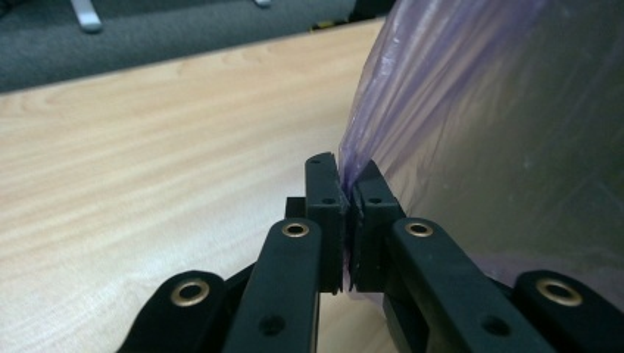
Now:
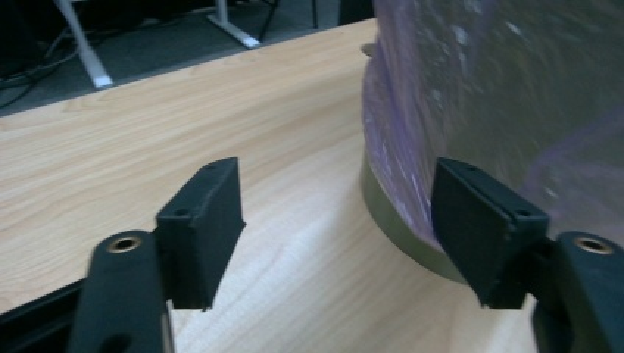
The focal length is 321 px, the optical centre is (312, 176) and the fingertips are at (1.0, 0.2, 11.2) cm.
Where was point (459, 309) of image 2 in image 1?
out of view
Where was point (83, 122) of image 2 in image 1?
[18, 137]
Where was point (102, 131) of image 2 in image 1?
[43, 156]
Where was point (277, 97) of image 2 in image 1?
[284, 124]
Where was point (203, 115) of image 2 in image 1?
[187, 142]
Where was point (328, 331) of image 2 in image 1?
out of view
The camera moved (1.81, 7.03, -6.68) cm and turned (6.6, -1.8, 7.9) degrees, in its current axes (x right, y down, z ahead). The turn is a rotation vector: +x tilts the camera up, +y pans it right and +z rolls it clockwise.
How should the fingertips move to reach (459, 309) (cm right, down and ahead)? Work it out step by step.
Same point in image 1: out of view, so can't triangulate
Depth ≈ 18.9 cm
Right of the camera ≈ 8.8 cm
Down from the camera ≈ 7.9 cm
From the fingertips = (right, down, depth) - fingertips = (8.8, 7.9, 18.9) - (1.0, 0.2, 11.2) = (7.8, 7.7, 7.7) cm
Between the fingers? no
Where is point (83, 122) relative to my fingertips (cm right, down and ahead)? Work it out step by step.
Same point in image 1: (18, 137)
Lens distortion: small
Corrected for the turn = (18, 137) rotated by (-6.6, 1.8, -7.9) degrees = (36, 213)
Parallax in y = 213 - 122 = 91 px
Pixels from centre = 213 - 176 = 37 px
Depth = (focal length × move down - pixels from centre × move ahead) / parallax = (321 × 7.03 - 37 × (-6.68)) / 91 = (2256.63 - (-247.16)) / 91 = 2503.79 / 91 = 27.5 cm
Right of the camera ≈ -19.9 cm
Down from the camera ≈ -4.7 cm
From the fingertips = (right, down, depth) - fingertips = (-19.9, -4.7, 27.5) - (1.0, 0.2, 11.2) = (-20.9, -4.9, 16.3) cm
Between the fingers? no
